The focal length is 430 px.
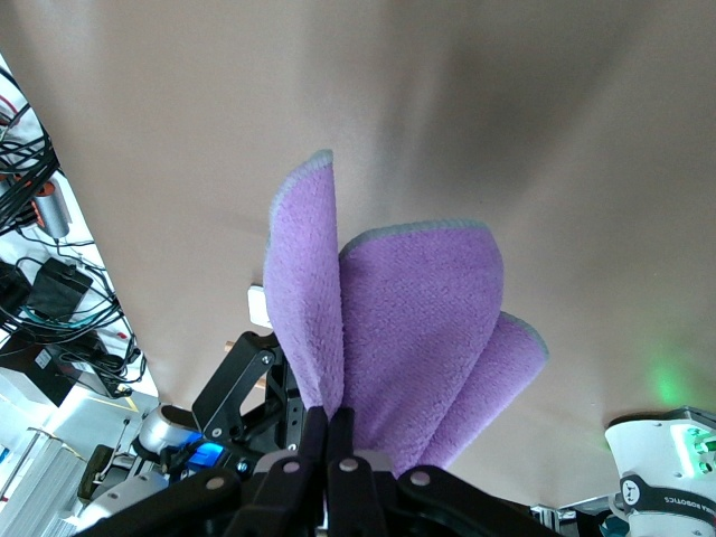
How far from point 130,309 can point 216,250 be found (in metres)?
0.327

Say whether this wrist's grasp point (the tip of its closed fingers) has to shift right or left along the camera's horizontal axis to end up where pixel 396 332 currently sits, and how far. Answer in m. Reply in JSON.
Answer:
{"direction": "right", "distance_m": 0.026}

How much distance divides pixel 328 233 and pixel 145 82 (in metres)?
0.379

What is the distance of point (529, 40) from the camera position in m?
0.326

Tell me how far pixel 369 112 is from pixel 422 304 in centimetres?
27.1

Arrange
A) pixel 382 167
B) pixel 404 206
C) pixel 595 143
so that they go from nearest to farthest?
pixel 595 143 < pixel 382 167 < pixel 404 206

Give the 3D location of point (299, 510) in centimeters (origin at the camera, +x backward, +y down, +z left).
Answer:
(-10.0, 5.6, 1.4)

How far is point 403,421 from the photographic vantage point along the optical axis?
172 mm

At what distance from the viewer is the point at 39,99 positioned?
482 mm

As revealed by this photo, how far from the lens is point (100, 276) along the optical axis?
77.1 cm

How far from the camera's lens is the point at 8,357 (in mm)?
1006

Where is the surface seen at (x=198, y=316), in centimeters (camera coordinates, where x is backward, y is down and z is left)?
(-77.1, 8.2, 28.9)

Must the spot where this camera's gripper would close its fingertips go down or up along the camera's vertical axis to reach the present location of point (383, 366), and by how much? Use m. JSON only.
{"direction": "up", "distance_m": 0.020}

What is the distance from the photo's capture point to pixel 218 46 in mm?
388

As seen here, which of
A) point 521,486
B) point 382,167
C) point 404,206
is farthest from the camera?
point 521,486

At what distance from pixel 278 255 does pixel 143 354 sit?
93.5 cm

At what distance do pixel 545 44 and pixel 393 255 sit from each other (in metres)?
0.250

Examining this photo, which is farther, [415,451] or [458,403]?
[458,403]

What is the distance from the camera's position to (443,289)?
0.187 m

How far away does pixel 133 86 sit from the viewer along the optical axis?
0.441 meters

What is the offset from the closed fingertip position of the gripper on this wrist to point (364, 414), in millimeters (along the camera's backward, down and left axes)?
(-7, -3, -12)

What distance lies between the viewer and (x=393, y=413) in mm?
173

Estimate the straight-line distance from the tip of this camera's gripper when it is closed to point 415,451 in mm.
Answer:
36

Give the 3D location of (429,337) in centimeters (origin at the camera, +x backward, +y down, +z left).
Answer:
(-18.3, 2.8, -2.9)

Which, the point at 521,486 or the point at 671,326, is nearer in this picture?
the point at 671,326

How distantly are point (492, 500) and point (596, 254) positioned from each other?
0.426 meters

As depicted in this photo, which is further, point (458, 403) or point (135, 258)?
point (135, 258)
